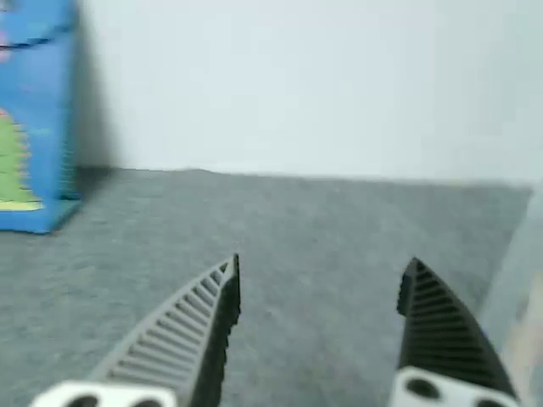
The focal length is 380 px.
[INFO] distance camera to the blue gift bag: 40 centimeters
